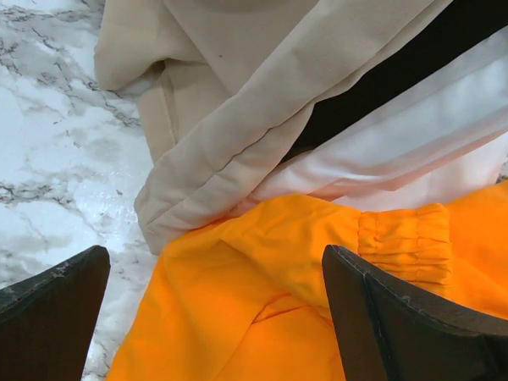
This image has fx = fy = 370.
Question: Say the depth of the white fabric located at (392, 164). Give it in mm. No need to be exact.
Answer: 164 mm.

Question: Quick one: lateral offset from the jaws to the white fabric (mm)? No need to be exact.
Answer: 78 mm right.

